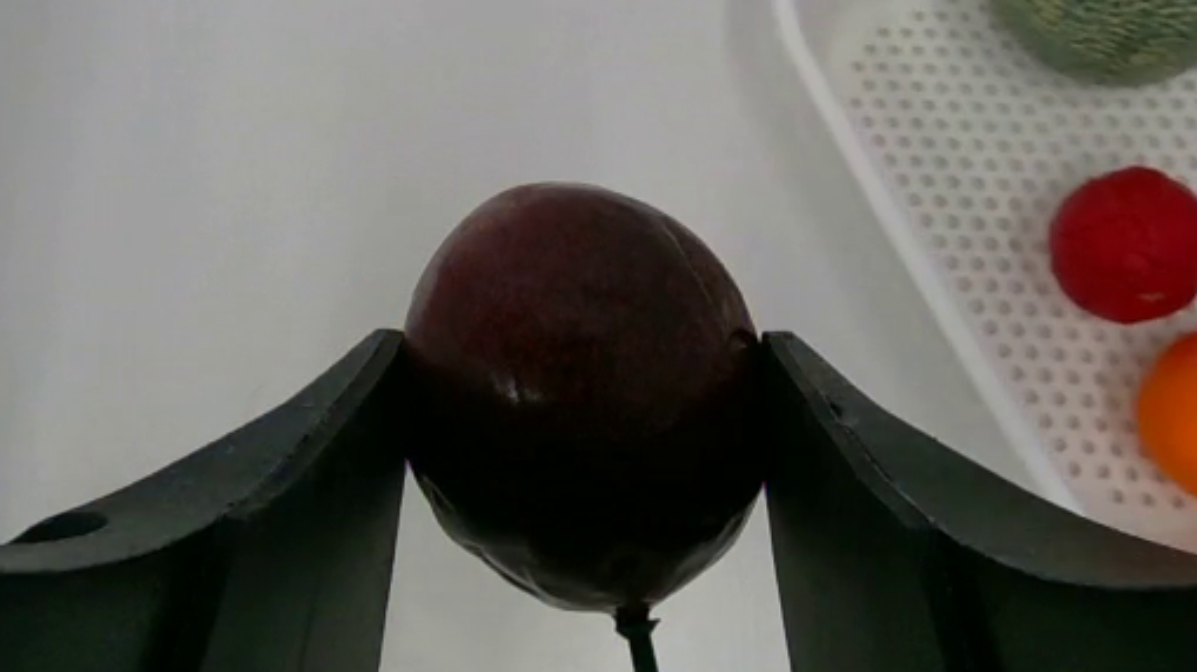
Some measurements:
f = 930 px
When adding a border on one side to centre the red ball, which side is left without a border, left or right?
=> left
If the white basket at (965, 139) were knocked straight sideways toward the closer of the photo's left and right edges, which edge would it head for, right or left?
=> right
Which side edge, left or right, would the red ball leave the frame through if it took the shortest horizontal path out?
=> right
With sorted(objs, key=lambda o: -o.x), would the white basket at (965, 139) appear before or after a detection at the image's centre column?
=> before
